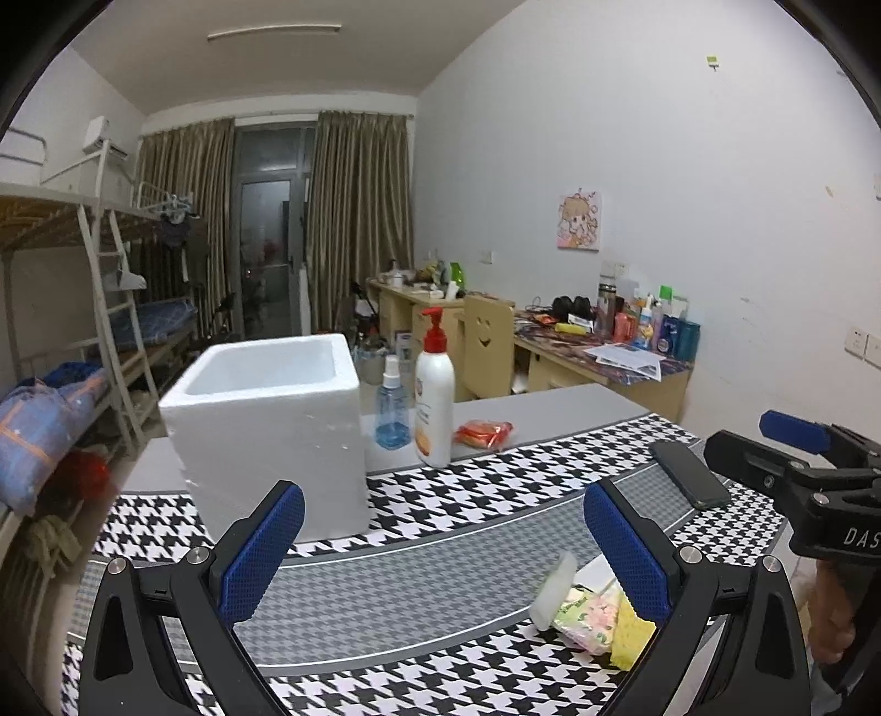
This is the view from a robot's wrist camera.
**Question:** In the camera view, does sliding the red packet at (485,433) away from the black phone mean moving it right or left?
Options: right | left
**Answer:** left

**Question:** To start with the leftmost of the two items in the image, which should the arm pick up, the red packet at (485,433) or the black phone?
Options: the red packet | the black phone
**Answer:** the red packet

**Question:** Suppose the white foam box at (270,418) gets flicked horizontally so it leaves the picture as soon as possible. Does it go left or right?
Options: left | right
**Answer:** left

